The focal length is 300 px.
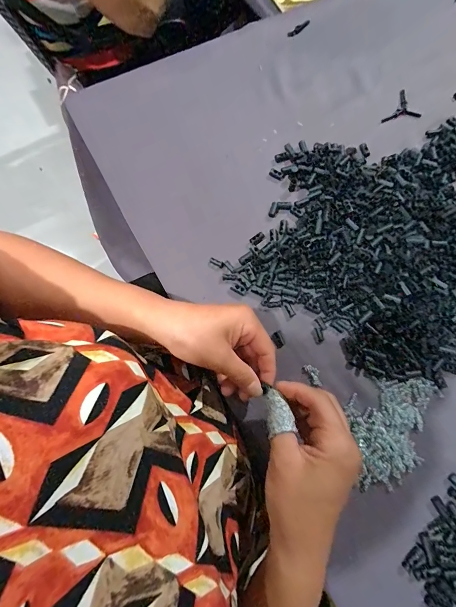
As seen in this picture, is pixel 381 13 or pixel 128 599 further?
pixel 381 13

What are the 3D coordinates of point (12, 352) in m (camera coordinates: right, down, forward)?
(-0.124, 0.028, 0.173)

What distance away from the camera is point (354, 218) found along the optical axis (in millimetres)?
365

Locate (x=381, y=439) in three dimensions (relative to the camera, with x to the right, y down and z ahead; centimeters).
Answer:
(16.2, 14.3, 31.7)

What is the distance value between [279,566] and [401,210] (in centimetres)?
39.0

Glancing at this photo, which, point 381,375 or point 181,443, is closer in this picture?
point 181,443

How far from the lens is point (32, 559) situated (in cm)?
14.2

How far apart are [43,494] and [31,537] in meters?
0.018

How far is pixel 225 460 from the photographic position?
0.899 feet

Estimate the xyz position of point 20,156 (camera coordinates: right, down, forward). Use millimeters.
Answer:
(-731, -518, 1065)

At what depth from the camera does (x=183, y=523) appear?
199mm

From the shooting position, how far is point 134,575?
170mm

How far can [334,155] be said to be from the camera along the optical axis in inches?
16.00

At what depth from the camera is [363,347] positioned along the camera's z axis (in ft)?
1.123

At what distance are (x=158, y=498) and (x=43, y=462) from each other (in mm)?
76

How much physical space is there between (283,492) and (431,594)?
21.9 centimetres

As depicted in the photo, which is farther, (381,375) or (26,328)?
(381,375)

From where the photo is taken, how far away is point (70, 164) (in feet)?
3.341

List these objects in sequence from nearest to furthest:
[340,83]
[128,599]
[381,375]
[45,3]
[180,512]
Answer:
[128,599], [180,512], [381,375], [340,83], [45,3]

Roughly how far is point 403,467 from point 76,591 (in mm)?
308

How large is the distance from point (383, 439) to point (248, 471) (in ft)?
0.480

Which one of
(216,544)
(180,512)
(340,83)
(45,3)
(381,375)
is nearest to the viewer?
(180,512)

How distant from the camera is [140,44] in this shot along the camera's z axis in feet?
1.936
